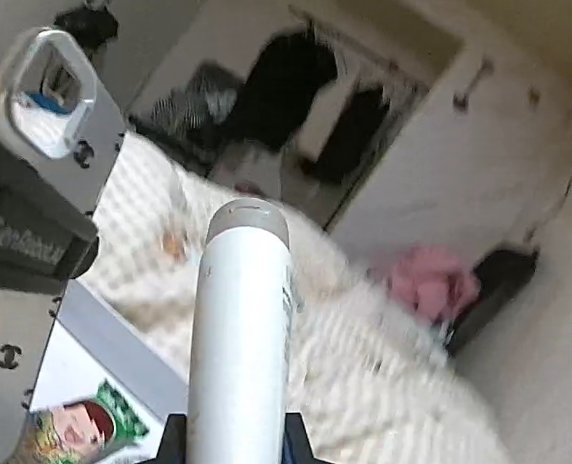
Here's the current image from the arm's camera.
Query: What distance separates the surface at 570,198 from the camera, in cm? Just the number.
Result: 139.8
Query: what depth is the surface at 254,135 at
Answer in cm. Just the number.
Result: 244.0
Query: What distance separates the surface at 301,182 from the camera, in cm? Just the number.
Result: 256.0
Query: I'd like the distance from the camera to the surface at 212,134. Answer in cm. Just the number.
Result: 243.2
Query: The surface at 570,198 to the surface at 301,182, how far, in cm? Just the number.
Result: 150.7
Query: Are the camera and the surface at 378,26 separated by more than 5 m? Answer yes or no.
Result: no
